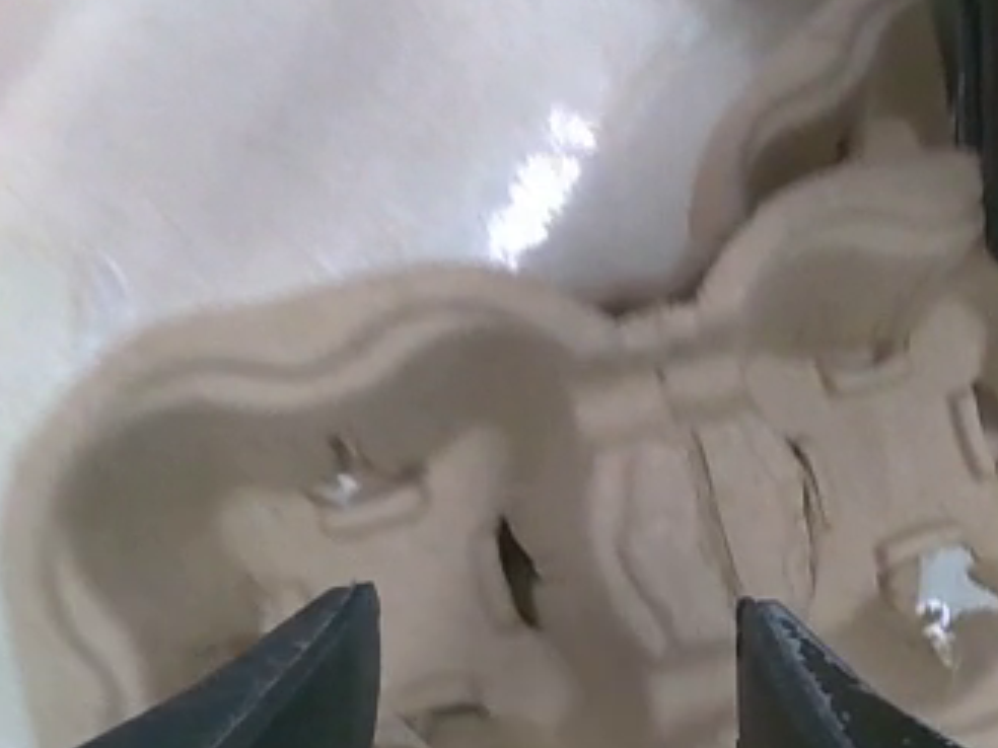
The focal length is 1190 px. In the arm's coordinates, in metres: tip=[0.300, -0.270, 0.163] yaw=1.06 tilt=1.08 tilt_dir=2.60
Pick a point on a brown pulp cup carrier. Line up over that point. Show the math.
Brown pulp cup carrier: at (634, 460)
Going straight down, the gripper lands at: (545, 643)
Error right in the image ≈ 0.014 m
Error up in the image ≈ 0.028 m
Image right, in the arm's axes = (cos(yaw), sin(yaw)) = (cos(1.06), sin(1.06)) = (0.489, 0.872)
Image up, in the arm's axes = (-sin(yaw), cos(yaw)) = (-0.872, 0.489)
Move = error right · image right + error up · image up = 0.014 · (0.489, 0.872) + 0.028 · (-0.872, 0.489) = (-0.018, 0.026) m
New position = tip + move = (0.300, -0.270) + (-0.018, 0.026) = (0.282, -0.244) m
Distance to move = √((-0.018)² + 0.026²) = 0.032 m
Lined up already (within 0.02 m)? 0.032 ≥ 0.02, so no
